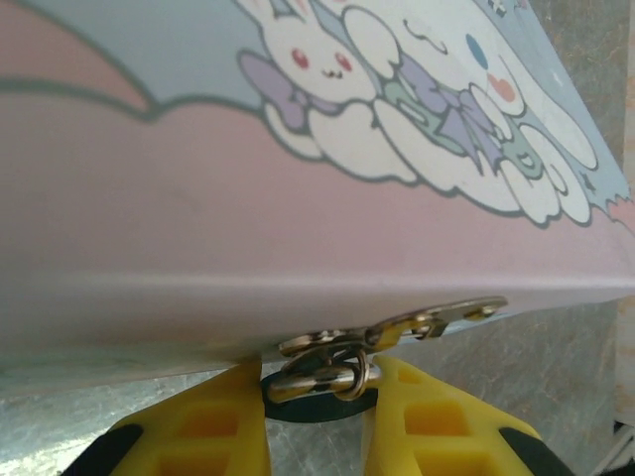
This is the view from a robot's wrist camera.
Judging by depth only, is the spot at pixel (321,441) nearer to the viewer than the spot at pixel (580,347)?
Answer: Yep
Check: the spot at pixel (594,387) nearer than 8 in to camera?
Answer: Nope
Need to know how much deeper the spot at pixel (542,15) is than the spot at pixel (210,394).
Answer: By about 9.5 in.
